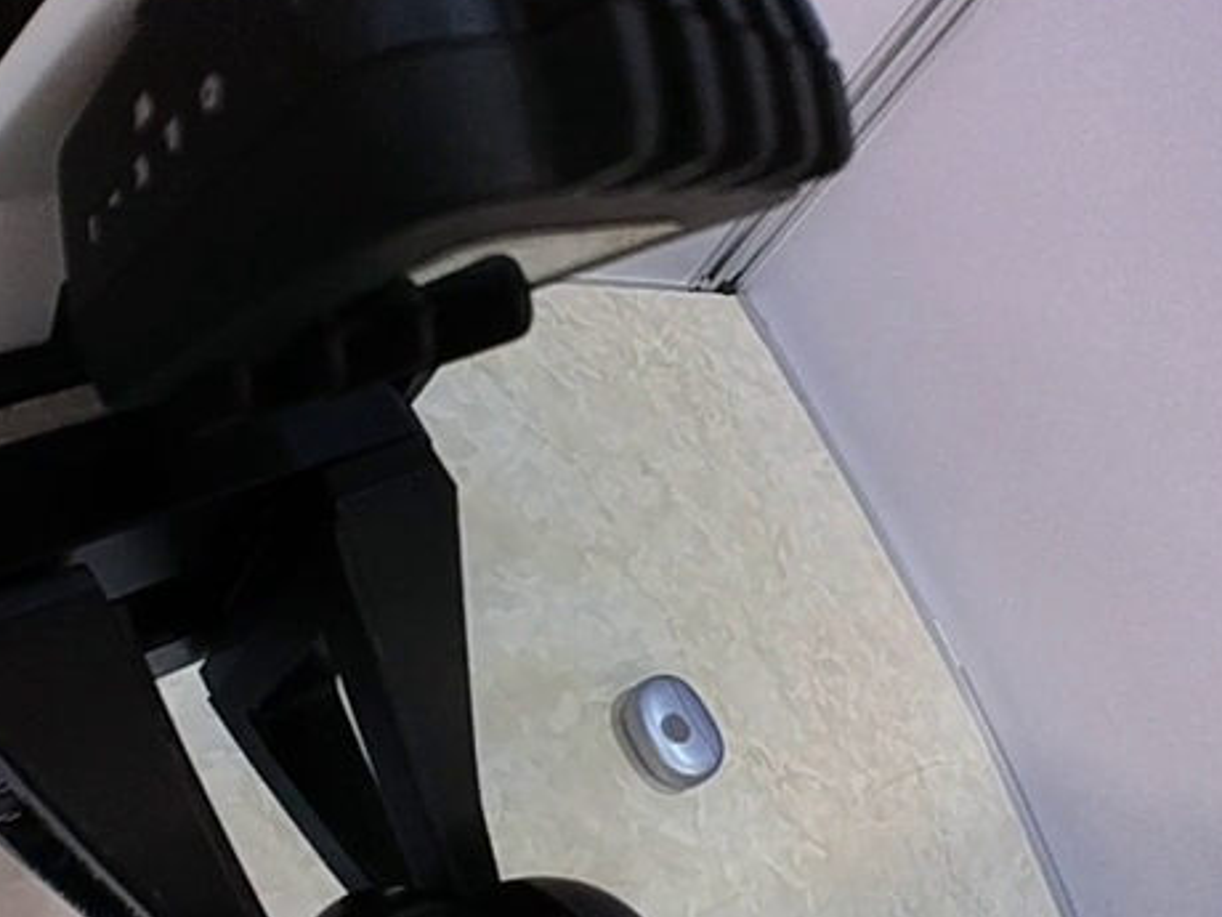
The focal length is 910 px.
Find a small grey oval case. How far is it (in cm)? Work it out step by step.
Position in the image: (670, 734)
Opposite edges: (643, 682), (695, 786)
Apparent size = √((695 − 643)² + (786 − 682)²) = 116 px
Real size ≈ 6.2 cm
Depth = focal length × real size / apparent size = 910 × 6.2 / 116 = 48.6 cm
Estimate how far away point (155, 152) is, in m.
0.047
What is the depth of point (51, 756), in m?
0.079
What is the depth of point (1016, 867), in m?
0.562
